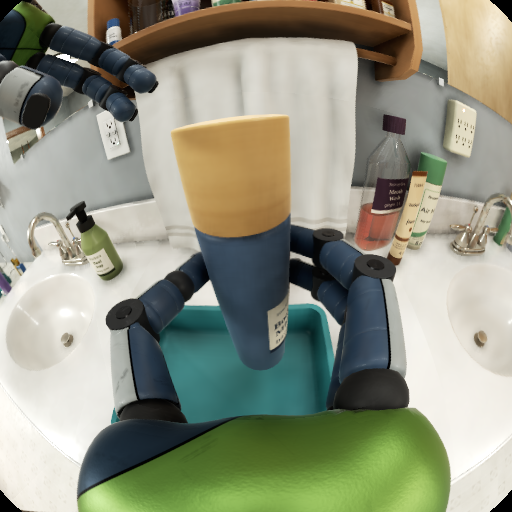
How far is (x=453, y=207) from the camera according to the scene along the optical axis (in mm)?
368

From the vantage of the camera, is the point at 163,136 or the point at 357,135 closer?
the point at 163,136

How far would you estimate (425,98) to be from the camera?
0.242 m

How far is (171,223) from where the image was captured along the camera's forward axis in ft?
1.267

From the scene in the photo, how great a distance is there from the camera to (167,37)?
161 mm

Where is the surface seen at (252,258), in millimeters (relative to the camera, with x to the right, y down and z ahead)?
(-1, 1, 86)

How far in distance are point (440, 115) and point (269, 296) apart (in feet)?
1.771

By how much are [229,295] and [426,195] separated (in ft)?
1.425

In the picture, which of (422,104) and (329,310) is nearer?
(329,310)

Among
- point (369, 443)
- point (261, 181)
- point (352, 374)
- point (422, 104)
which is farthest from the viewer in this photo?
point (422, 104)

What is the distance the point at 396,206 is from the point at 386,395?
41.1 cm

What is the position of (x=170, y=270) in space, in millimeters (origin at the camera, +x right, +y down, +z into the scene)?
(-179, 30, 411)

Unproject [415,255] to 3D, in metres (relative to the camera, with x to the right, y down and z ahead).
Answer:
(0.360, -0.001, 0.377)

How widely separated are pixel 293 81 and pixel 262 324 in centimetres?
30.6

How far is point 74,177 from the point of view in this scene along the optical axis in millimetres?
402

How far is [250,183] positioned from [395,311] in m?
0.061

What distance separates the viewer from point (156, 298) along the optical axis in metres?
0.086

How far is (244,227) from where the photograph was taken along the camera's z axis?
0.076 metres

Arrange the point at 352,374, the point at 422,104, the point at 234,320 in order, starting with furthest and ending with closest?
1. the point at 422,104
2. the point at 234,320
3. the point at 352,374

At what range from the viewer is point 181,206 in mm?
353

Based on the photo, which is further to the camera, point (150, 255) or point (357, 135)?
point (150, 255)

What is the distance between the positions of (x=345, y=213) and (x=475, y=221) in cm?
51.1

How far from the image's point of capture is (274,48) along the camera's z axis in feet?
0.602
